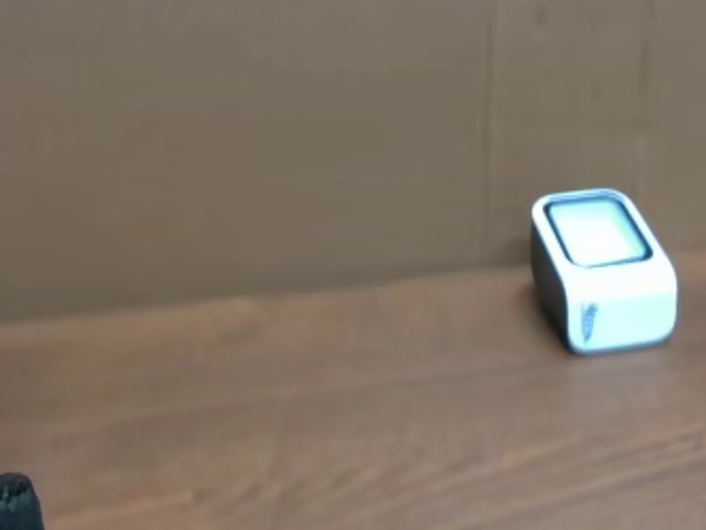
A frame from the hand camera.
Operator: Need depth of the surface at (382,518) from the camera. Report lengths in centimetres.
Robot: approximately 40.4 cm
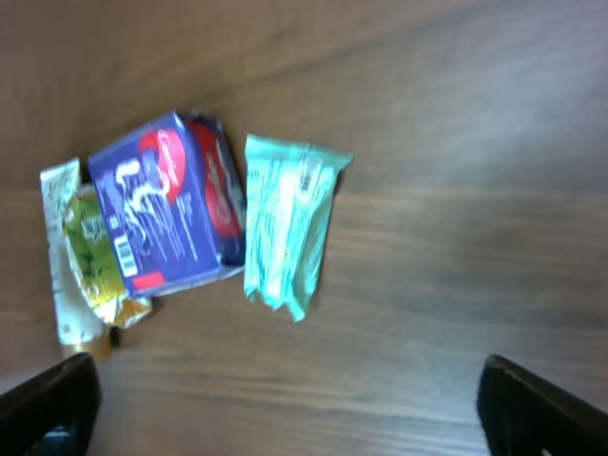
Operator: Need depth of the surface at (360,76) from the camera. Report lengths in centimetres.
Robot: approximately 29.1 cm
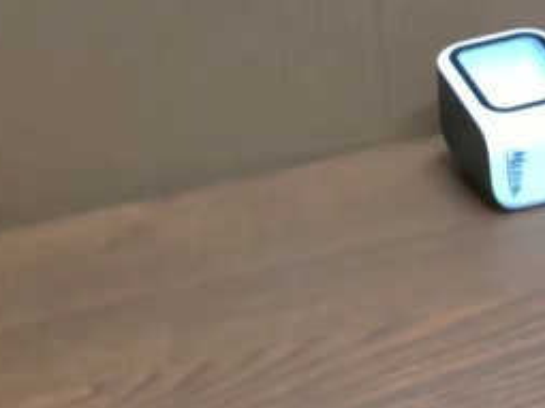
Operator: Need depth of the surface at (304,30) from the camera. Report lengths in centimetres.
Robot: approximately 60.1 cm
